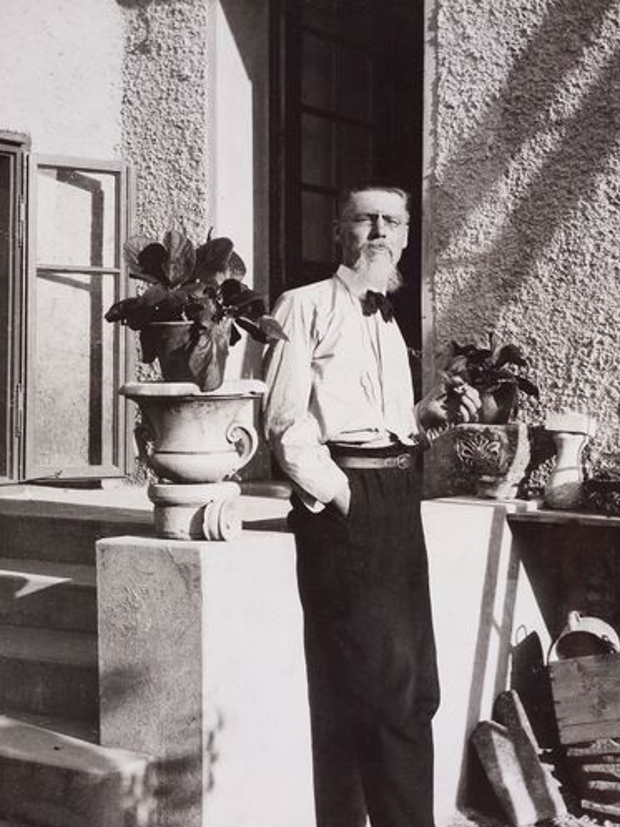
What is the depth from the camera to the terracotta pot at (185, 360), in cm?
386.5
